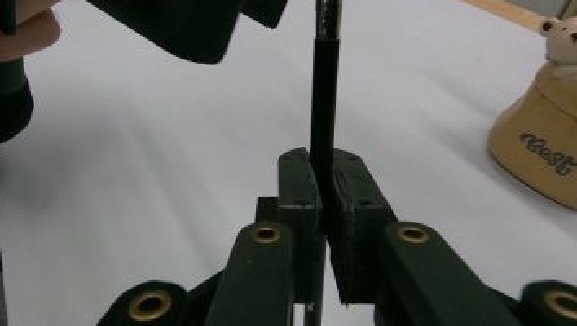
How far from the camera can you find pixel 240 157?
0.823 ft

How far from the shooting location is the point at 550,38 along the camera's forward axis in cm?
18.8

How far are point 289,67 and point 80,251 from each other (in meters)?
0.223

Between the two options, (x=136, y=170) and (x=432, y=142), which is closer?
(x=136, y=170)

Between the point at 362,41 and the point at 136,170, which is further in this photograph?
the point at 362,41

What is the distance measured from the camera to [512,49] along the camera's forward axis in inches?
13.84

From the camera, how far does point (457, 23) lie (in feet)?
1.273

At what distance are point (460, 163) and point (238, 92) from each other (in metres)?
0.182

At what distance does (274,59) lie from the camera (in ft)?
1.106

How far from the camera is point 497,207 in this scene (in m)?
0.223

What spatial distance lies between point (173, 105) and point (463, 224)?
0.230m

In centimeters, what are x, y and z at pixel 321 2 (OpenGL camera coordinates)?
(0.8, 3.6, -7.9)

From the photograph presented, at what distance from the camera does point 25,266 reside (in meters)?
0.194

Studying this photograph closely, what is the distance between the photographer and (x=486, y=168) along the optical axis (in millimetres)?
245

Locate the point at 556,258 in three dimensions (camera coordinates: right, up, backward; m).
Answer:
(0.151, -0.054, -0.200)

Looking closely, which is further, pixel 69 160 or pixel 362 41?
pixel 362 41

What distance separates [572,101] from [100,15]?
44.6cm

